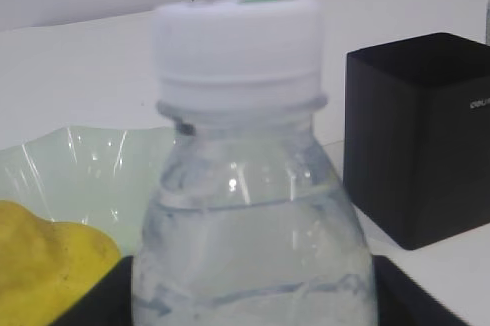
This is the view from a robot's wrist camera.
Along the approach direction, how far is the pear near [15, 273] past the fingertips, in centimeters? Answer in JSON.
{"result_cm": 6.9}

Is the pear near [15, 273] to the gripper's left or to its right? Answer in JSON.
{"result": "left"}

